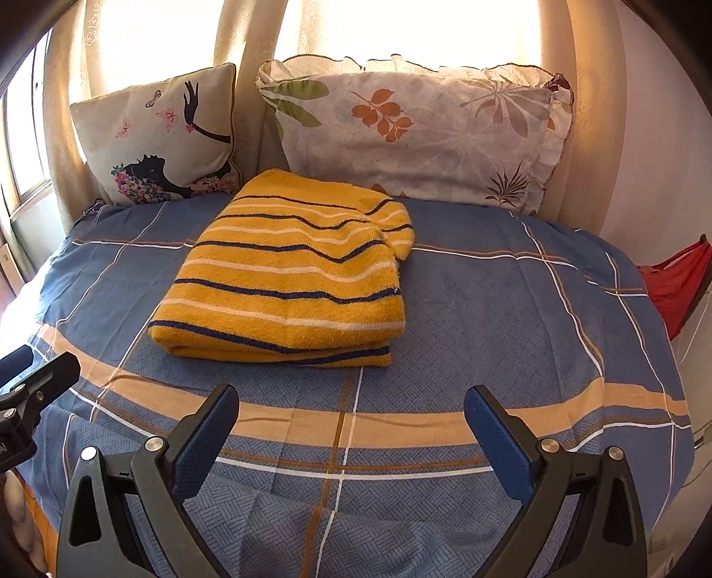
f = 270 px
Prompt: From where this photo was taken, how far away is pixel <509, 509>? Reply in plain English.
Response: It's about 11.6cm away.

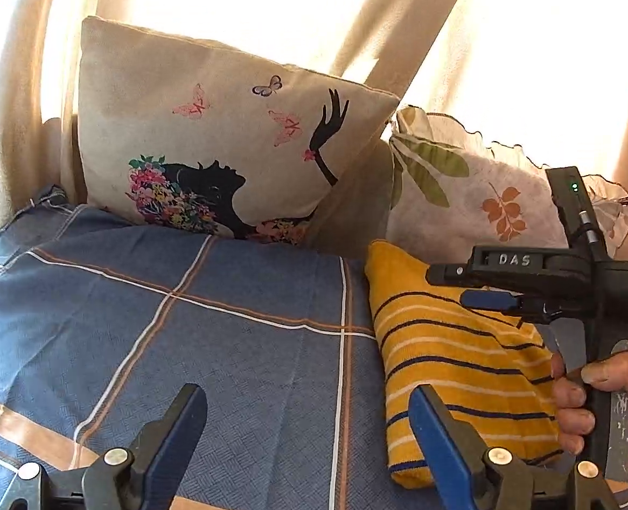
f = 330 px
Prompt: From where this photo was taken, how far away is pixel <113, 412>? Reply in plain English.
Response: It's about 19.2cm away.

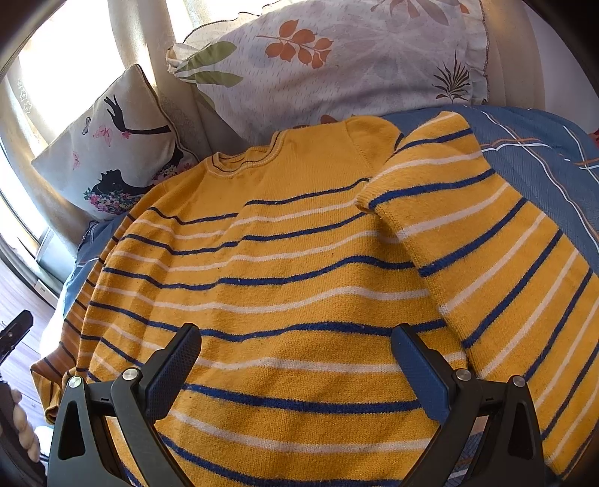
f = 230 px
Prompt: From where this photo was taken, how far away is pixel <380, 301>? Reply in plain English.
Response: It's about 11.4cm away.

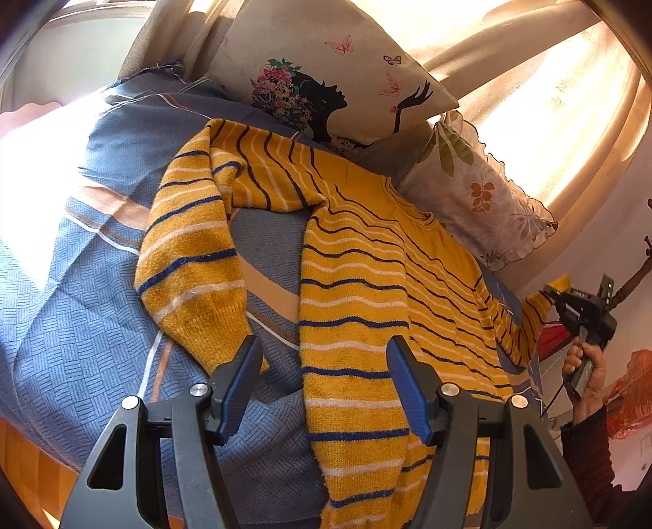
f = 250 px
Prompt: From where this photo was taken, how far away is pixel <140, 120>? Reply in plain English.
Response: It's about 19.8cm away.

